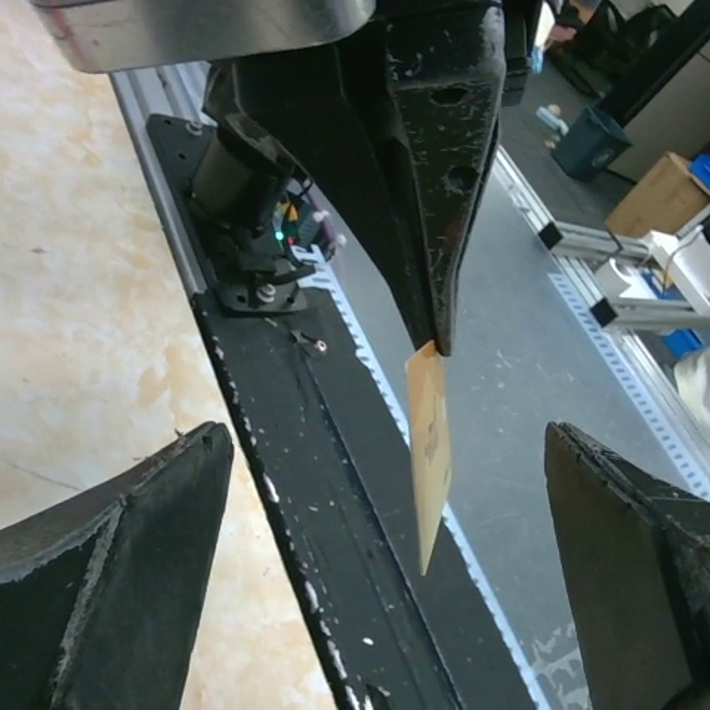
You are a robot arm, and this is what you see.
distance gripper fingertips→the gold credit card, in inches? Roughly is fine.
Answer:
about 2 inches
